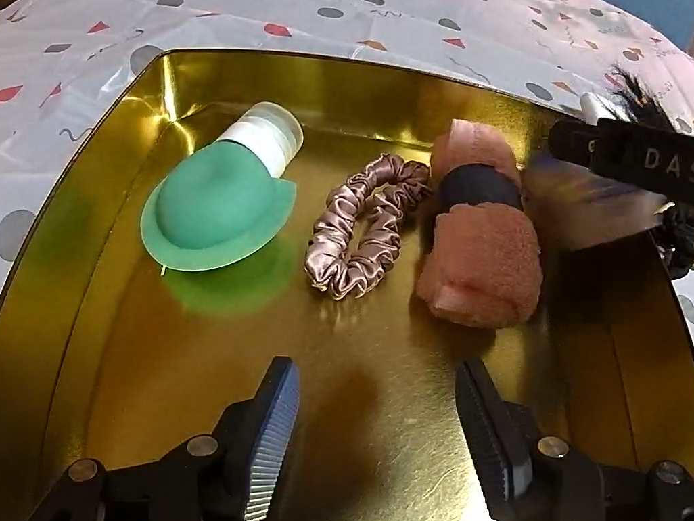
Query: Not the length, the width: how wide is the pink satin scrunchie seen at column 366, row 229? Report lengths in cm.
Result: About 4cm across.
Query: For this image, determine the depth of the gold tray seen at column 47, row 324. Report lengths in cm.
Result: Depth: 13cm.
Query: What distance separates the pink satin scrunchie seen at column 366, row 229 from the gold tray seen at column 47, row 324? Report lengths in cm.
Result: Best guess: 15cm.
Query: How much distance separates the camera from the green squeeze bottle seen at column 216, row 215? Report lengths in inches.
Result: Maybe 6in.
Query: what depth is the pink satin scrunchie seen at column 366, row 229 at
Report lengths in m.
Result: 0.19m or so.
